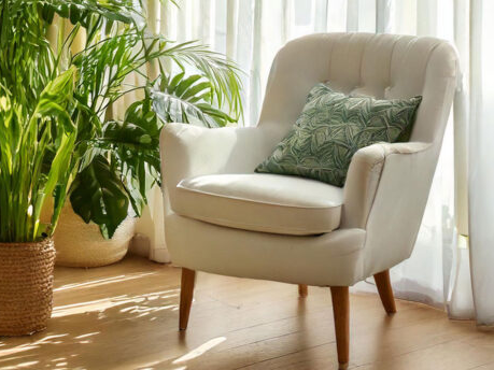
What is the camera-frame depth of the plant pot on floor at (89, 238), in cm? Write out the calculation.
Edge pixels: (53, 234), (134, 234)
Real size across the line of sight ≈ 31.2 cm
Size in the image = 134 − 53 = 81 px
Focal length ≈ 860 px
Distance = focal length × real size ÷ size in the image = 860 × 31.2 ÷ 81 = 331.3 cm
